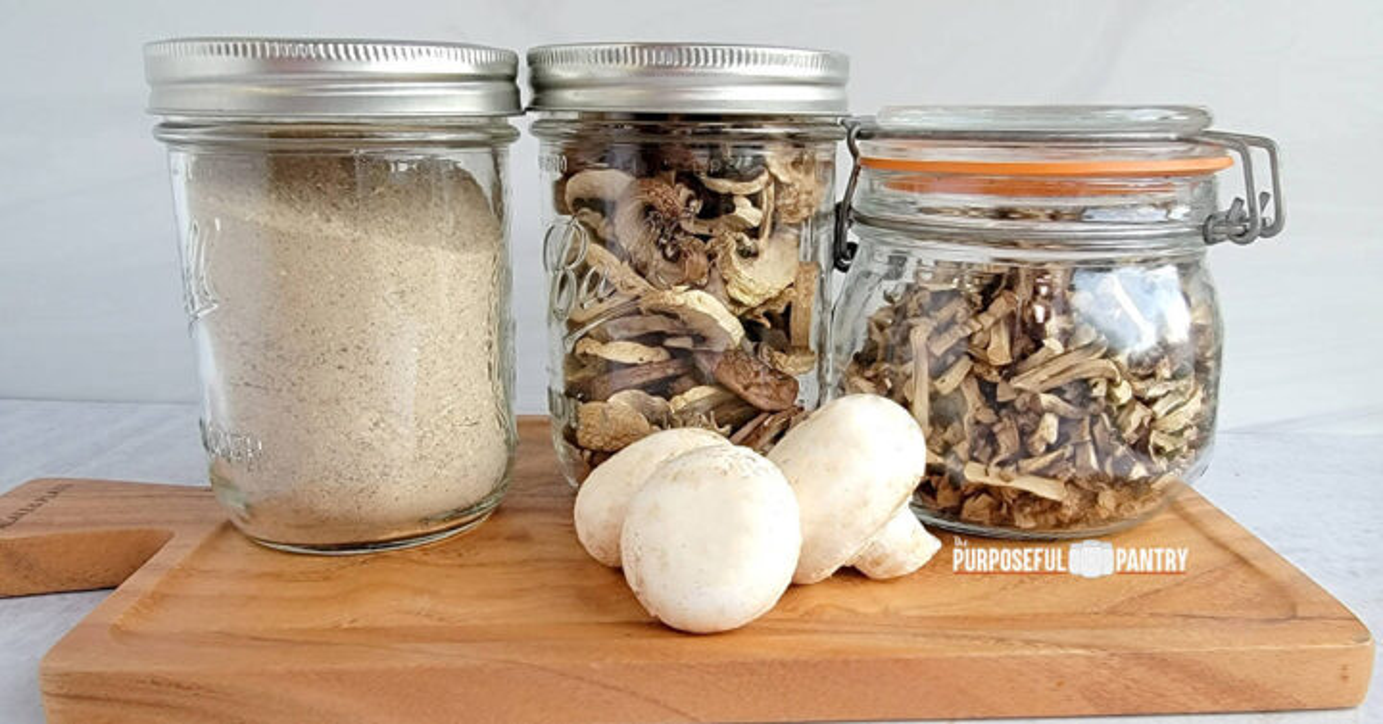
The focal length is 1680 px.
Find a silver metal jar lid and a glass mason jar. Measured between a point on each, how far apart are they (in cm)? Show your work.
Silver metal jar lid: at (329, 77), depth ≈ 40.5 cm
Glass mason jar: at (346, 281), depth ≈ 41.5 cm
Offset in the image plane ≈ 4.9 cm
Depth offset = 41.5 - 40.5 = 1.0 cm
Straight-line distance = √(offset in the image plane² + depth offset²) = √(4.9² + 1.0²) = 5.0 cm
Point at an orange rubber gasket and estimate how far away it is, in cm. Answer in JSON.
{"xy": [1061, 168], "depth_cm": 42.2}
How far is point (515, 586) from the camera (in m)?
0.42
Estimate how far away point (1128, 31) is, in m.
0.59
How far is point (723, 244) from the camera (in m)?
0.45
